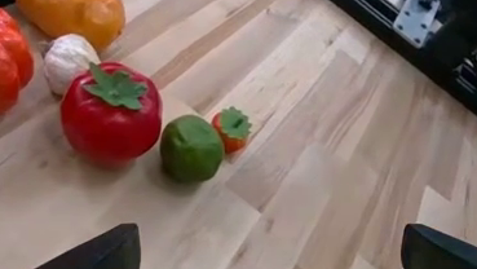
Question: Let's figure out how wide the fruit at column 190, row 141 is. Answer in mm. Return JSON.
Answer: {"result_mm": 45}

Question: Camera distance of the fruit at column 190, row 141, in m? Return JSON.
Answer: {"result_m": 0.298}

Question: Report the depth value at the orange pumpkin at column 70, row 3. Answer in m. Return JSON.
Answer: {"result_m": 0.312}

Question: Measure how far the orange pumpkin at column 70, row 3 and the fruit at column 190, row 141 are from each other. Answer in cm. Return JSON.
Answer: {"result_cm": 14.0}

